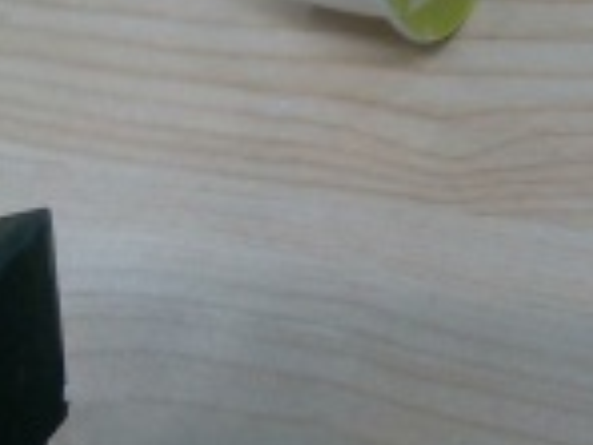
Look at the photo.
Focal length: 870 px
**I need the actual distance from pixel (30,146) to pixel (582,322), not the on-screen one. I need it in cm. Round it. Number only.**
10

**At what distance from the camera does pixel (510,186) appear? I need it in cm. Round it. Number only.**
14

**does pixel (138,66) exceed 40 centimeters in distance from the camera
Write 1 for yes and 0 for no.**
0

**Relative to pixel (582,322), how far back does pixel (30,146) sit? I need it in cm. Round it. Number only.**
3

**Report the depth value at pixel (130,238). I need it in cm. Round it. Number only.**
14

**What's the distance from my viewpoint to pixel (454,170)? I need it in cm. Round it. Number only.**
14

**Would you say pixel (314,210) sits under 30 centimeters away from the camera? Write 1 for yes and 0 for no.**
1

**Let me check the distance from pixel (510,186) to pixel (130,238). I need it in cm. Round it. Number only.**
6

